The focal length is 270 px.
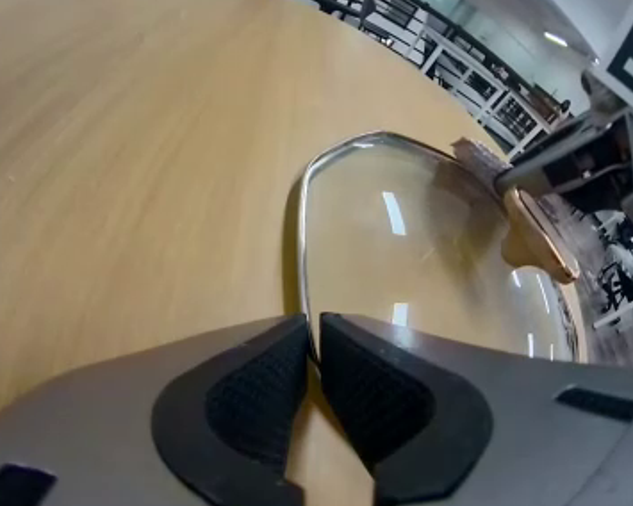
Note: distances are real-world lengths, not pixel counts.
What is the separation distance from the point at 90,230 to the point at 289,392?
0.356 feet

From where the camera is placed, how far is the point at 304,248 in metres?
0.140

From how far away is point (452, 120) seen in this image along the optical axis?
1.318ft

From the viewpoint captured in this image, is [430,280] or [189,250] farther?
[430,280]

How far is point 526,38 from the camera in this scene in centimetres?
281.6

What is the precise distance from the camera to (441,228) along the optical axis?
0.214 m

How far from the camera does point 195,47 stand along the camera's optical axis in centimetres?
20.0

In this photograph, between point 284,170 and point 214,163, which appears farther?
point 284,170

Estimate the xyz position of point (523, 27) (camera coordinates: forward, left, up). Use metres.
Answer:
(2.703, -3.409, 3.333)

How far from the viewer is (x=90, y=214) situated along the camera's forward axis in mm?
101

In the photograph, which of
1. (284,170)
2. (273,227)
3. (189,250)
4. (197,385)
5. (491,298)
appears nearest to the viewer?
(197,385)

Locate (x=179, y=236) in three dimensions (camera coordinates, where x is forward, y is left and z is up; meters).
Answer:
(0.118, 0.064, 0.006)

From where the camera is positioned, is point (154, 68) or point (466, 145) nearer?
point (154, 68)

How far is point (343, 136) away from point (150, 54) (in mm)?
190

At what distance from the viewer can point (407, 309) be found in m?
0.159

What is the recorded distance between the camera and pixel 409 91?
38.2cm

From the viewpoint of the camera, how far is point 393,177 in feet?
0.722

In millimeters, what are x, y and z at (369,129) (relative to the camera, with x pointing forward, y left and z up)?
(249, -55, 123)

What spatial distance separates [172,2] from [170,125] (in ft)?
0.951

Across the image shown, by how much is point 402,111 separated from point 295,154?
0.221m

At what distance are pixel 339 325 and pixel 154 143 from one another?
14.0 centimetres

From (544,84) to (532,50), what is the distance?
636 millimetres

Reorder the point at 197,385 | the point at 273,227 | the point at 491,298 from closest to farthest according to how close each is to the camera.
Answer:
the point at 197,385 → the point at 273,227 → the point at 491,298
